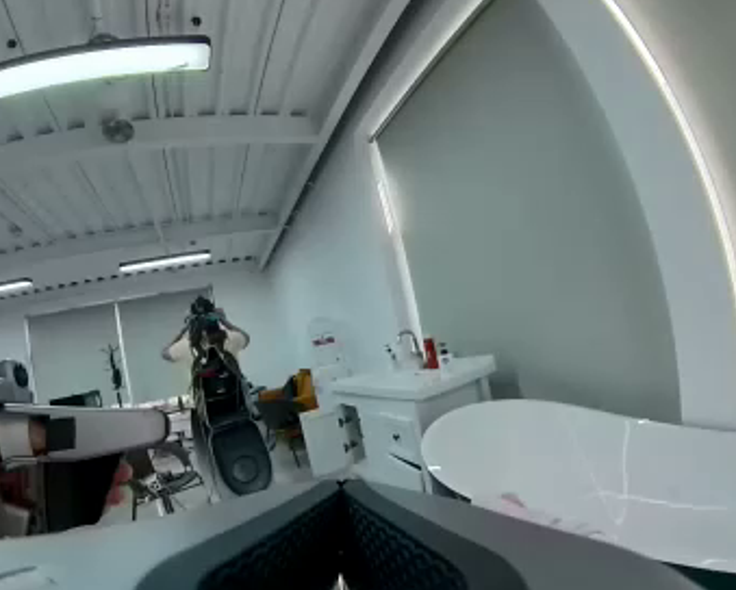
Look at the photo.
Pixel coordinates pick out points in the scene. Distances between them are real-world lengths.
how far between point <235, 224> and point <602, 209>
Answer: 380 centimetres
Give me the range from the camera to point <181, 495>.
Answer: 223 centimetres
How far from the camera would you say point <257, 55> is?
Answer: 177 centimetres
